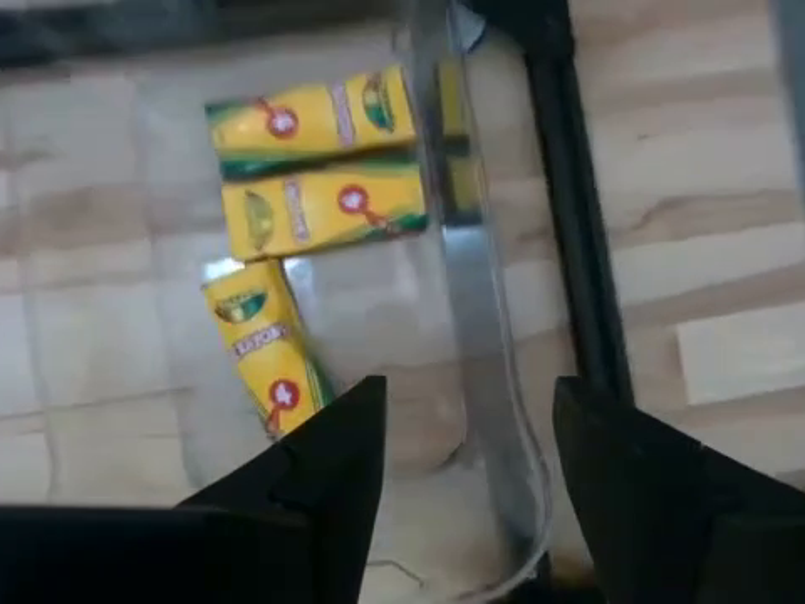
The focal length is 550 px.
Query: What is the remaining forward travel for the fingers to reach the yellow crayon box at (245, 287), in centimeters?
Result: 15.8 cm
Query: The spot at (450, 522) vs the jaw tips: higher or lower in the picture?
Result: lower
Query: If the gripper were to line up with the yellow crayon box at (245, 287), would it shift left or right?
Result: left
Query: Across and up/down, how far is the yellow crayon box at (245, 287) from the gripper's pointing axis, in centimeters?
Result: 9.7 cm to the left, then 3.0 cm down
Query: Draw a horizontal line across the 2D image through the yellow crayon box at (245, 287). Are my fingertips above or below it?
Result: below
